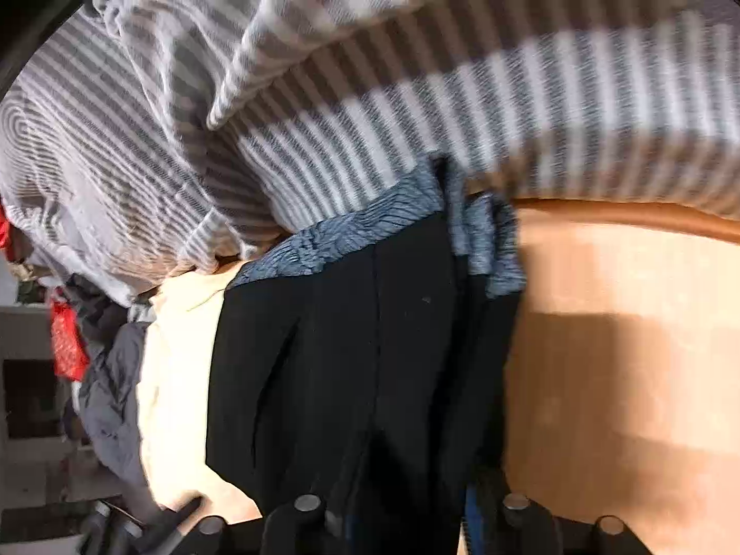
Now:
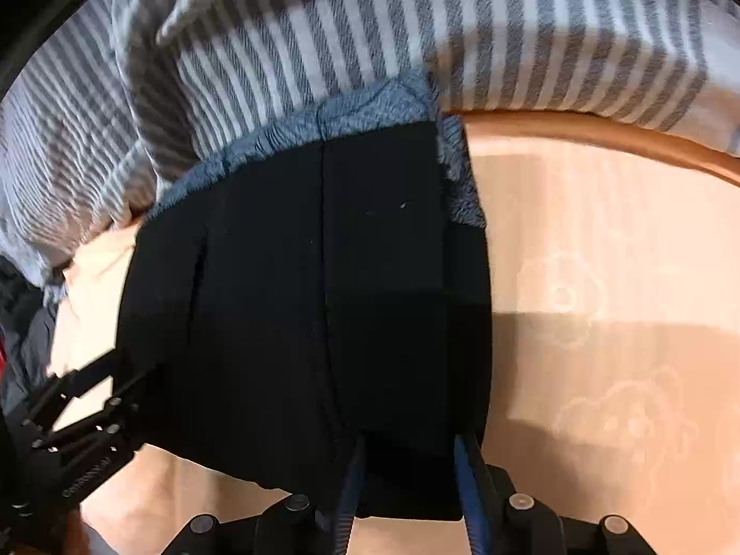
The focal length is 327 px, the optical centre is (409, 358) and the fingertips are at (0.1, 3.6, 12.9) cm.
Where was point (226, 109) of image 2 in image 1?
[300, 192]
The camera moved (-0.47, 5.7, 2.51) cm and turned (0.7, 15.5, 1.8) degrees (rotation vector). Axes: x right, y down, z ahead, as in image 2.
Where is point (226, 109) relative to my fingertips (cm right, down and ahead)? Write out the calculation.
Match in image 1: (300, 192)
Lens distortion: too large to triangulate
Depth by eye ≈ 14.2 cm
Right of the camera ≈ -12.2 cm
Down from the camera ≈ -16.5 cm
Offset = (right, down, depth) - fingertips = (-12.2, -16.5, 14.2) - (0.1, 3.6, 12.9) = (-12.3, -20.1, 1.3) cm
Is that point where the fingertips would close? no
